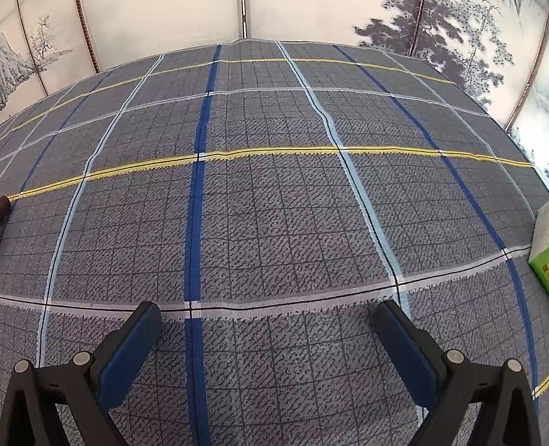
- Please give distance of the surface at <206, 62> from the surface at <325, 197>. Roughly is fine.
- 285 mm
- Report the point-to-point distance between the surface at <470, 181> and the surface at <149, 275>. Roughly is fine.
- 246 mm
- Compute the depth of the surface at <149, 275> in camera coordinates. Roughly is fine.
- 119 mm
- The surface at <470, 181> and the surface at <141, 129>: which of them is farther from the lens?
- the surface at <141, 129>
- Say the depth of the surface at <393, 206>. Roughly is fine.
- 147 mm
- Please tell me the depth of the surface at <325, 197> as seen from the camera. Roughly is fine.
- 150 mm
